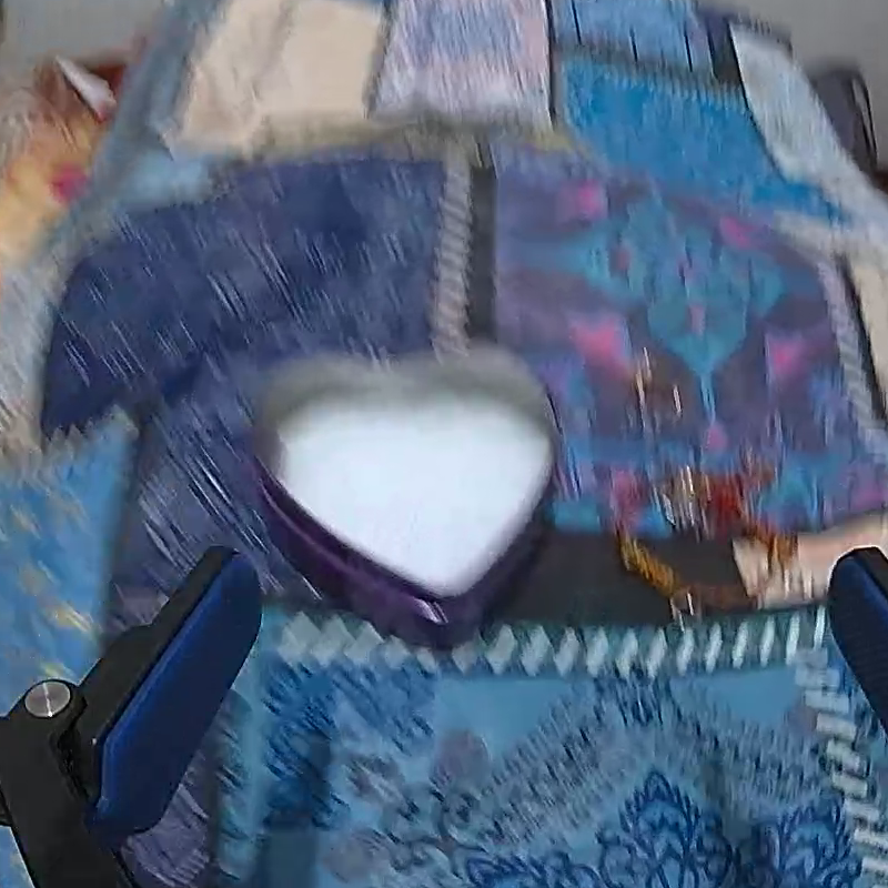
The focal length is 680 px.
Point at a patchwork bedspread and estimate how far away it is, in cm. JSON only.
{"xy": [601, 840], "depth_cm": 14.9}
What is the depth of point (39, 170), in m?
0.466
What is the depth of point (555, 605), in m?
0.207
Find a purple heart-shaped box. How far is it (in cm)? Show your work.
Position in the image: (410, 475)
Edges: (263, 510), (552, 491)
Apparent size = sqrt((552 - 263)^2 + (510 - 491)^2) = 290 px
Physical size ≈ 8.6 cm
Depth = focal length * physical size / apparent size = 680 * 8.6 / 290 = 20.2 cm
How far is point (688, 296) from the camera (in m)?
0.314
